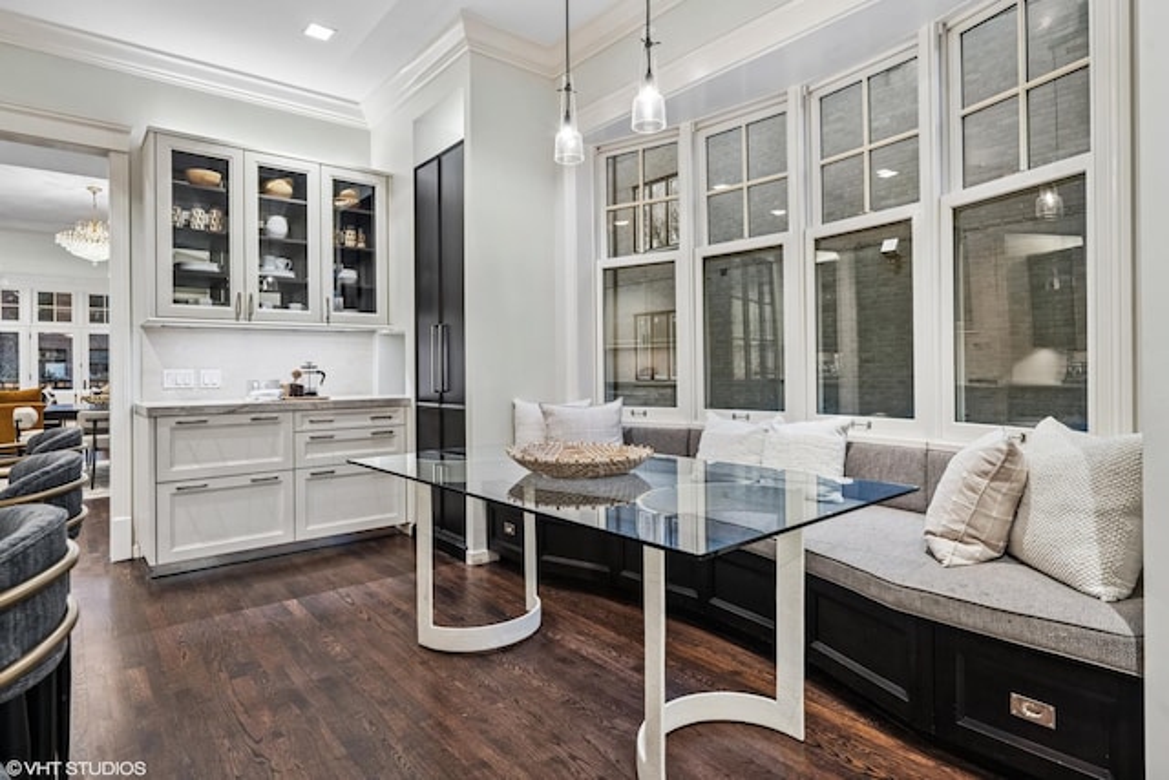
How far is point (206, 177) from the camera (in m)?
4.074
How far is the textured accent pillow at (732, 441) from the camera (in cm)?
324.4
